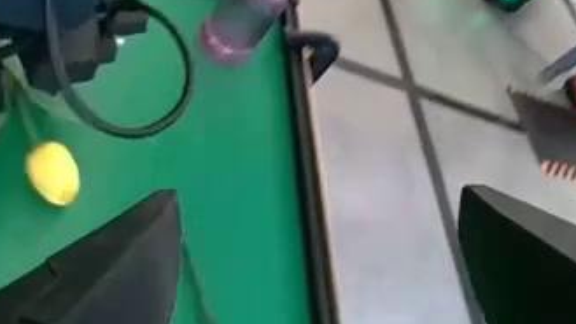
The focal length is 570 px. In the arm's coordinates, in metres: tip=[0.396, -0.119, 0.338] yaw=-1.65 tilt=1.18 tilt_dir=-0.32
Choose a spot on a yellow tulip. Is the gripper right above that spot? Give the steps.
Yellow tulip: pixel (53, 169)
Going straight down, the gripper lands: below the picture
Gap right in the picture ≈ -0.018 m
Gap up in the picture ≈ 0.204 m
Picture right, in the arm's axes = (cos(yaw), sin(yaw)) = (cos(-1.65), sin(-1.65)) = (-0.079, -0.997)
Picture up, in the arm's axes = (-sin(yaw), cos(yaw)) = (0.997, -0.079)
Move = gap right * picture right + gap up * picture up = -0.018 * (-0.079, -0.997) + 0.204 * (0.997, -0.079) = (0.205, 0.002) m
Target = tip + move = (0.396, -0.119) + (0.205, 0.002) = (0.601, -0.117) m
Length of the move = sqrt(0.205^2 + 0.002^2) = 0.205 m
Lined up (within 0.02 m)? 0.205 >= 0.02, so no
